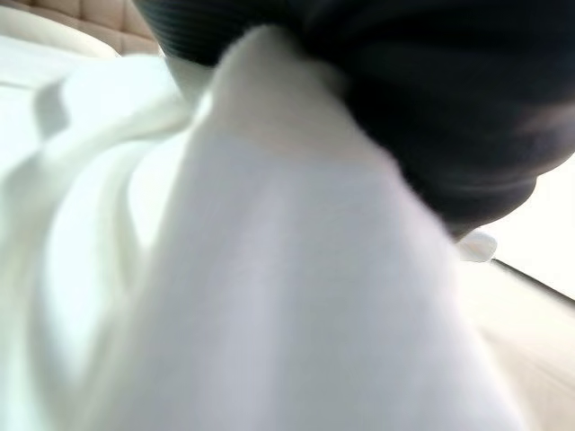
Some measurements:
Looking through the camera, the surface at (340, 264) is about 6.8cm away.
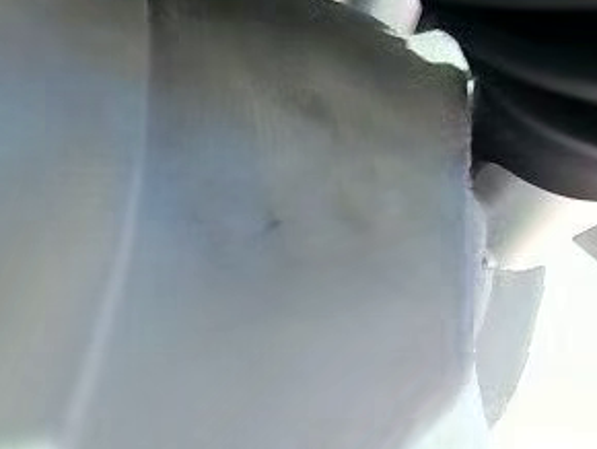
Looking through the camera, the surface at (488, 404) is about 14.8cm away.
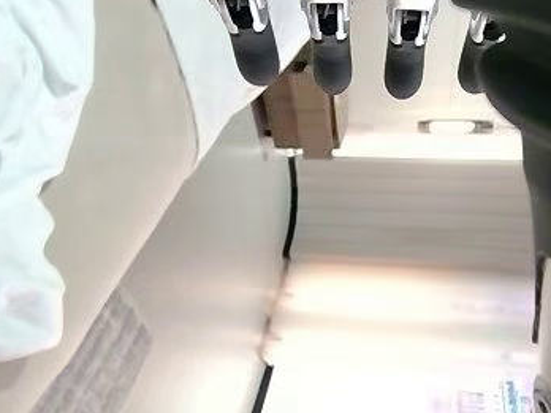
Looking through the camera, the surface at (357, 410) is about 196.0cm away.
